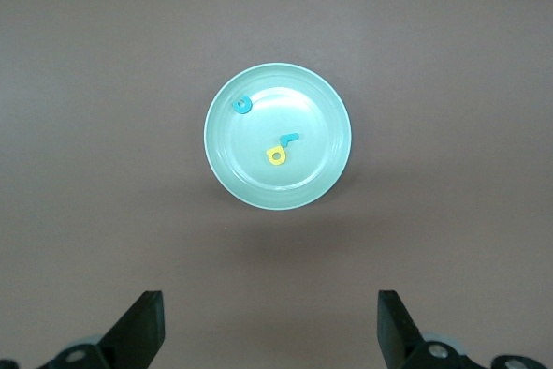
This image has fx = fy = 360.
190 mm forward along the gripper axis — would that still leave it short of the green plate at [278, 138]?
yes
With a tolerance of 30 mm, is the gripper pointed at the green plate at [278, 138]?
no
